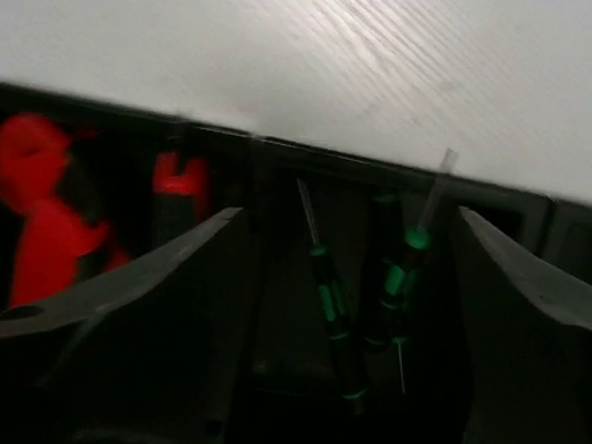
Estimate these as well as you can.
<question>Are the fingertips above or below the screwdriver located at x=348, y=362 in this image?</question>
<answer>Above.</answer>
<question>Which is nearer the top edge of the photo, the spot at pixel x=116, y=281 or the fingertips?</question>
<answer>The fingertips.</answer>
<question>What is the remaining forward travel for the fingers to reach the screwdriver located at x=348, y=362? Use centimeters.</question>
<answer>1.1 cm.</answer>
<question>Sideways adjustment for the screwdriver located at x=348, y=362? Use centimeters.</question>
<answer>Left by 0.6 cm.</answer>
